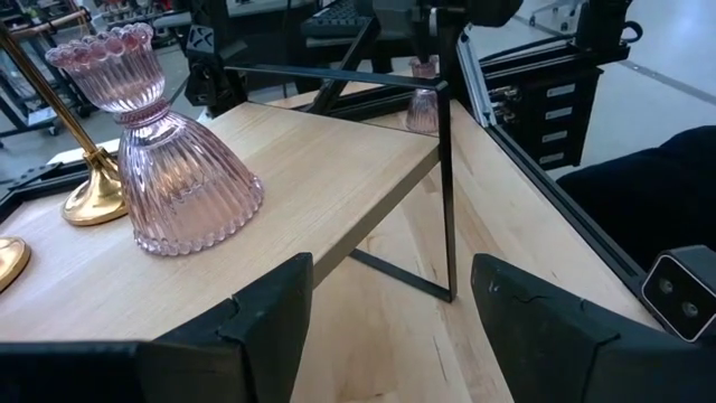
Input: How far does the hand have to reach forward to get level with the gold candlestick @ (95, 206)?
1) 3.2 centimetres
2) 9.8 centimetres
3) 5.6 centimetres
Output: 2) 9.8 centimetres
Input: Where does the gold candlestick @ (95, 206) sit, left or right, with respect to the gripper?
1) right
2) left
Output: 2) left
